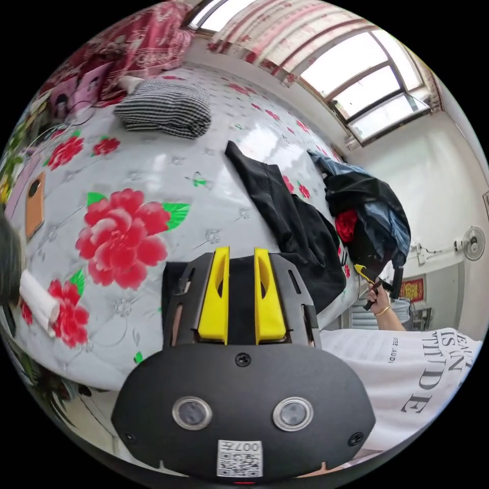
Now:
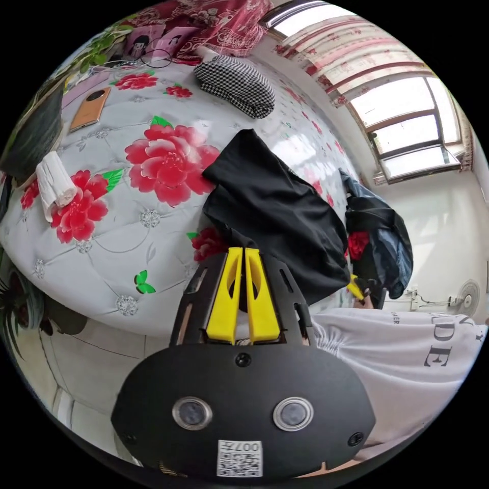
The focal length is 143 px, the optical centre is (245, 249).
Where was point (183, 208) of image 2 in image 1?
[145, 287]
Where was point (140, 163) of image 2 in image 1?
[93, 256]
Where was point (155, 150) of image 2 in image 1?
[99, 235]
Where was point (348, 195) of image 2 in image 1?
[324, 175]
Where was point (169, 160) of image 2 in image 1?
[115, 241]
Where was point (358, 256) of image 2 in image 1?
[350, 238]
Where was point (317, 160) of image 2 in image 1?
[279, 152]
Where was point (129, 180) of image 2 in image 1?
[91, 278]
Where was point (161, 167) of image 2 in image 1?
[111, 253]
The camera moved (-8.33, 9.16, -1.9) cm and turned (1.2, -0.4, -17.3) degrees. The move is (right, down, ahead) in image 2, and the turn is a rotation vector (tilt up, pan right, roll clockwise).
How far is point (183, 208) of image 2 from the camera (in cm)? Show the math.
Same point in image 1: (145, 287)
Lens distortion: too large to triangulate
Depth ≈ 24.2 cm
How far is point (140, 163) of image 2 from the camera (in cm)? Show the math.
Same point in image 1: (93, 256)
Lens distortion: too large to triangulate
Depth ≈ 19.8 cm
